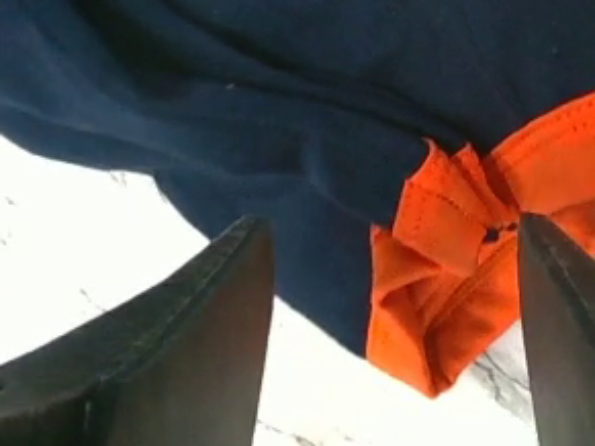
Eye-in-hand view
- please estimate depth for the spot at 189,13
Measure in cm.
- about 19 cm
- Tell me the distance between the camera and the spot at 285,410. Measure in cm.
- about 27 cm
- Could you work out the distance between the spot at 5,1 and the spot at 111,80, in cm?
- about 3 cm
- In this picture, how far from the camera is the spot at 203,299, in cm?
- about 11 cm
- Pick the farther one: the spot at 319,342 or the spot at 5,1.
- the spot at 319,342
